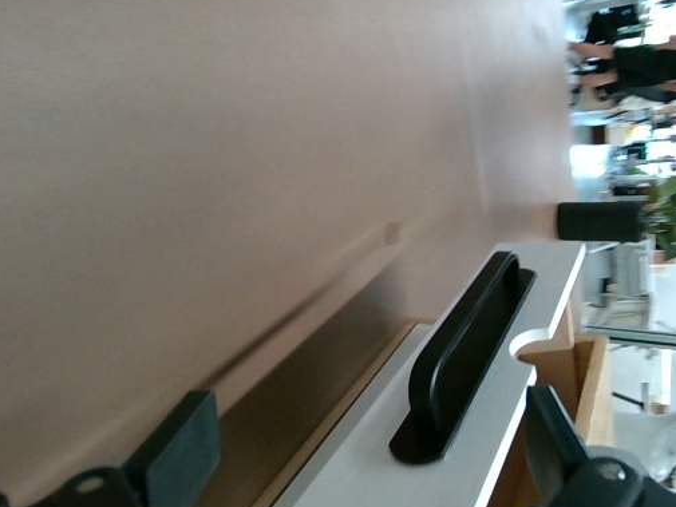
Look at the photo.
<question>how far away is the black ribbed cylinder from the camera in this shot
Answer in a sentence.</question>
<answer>From the lens, the black ribbed cylinder is about 118.7 centimetres away.</answer>
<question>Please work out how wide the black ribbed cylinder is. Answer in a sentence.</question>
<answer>The black ribbed cylinder has a width of 8.5 centimetres.</answer>
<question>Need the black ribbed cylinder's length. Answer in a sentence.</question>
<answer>Measured end to end, the black ribbed cylinder is approximately 18.5 centimetres.</answer>
